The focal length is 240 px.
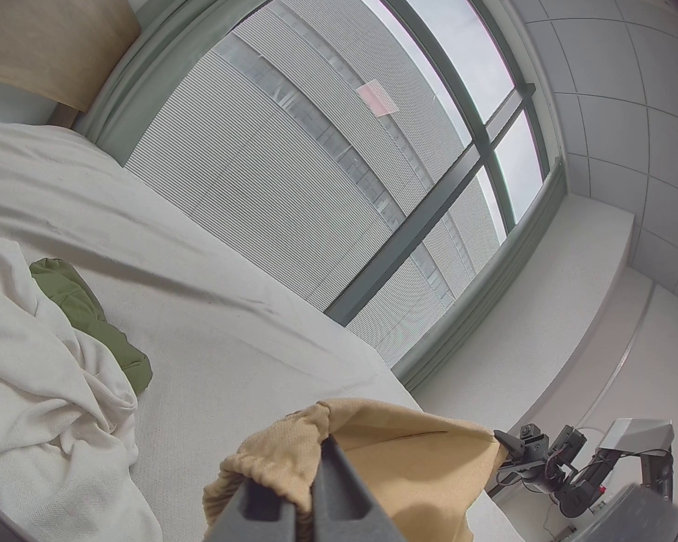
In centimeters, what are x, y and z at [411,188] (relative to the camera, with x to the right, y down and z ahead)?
(45.8, -51.5, 147.6)

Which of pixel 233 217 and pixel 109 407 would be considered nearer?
pixel 109 407

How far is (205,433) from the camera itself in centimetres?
17.2

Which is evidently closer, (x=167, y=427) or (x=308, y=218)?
(x=167, y=427)

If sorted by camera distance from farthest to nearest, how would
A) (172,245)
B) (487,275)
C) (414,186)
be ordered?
(487,275)
(414,186)
(172,245)

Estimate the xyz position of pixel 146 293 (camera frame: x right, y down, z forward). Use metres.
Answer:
(-0.265, 0.024, 0.265)

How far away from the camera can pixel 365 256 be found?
1.491 m

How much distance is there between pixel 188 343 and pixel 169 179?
0.921m

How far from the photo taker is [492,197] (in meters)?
1.774

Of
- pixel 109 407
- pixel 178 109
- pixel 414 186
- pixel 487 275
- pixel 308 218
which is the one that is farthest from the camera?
pixel 487 275

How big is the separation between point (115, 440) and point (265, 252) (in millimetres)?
1132

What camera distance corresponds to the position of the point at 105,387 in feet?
0.314

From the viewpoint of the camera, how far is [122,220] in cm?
35.7

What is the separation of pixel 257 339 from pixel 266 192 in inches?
33.55

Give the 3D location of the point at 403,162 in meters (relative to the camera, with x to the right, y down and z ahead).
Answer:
(0.393, -0.641, 1.381)

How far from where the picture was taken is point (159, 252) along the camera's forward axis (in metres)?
0.385

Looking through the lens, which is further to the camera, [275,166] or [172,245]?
[275,166]

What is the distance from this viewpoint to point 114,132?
0.591 metres

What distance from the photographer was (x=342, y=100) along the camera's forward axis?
109.8cm

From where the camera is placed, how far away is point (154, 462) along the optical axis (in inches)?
4.38

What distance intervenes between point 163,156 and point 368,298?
1.285 m

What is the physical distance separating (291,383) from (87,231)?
0.418 metres

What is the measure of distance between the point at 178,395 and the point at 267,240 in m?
1.030
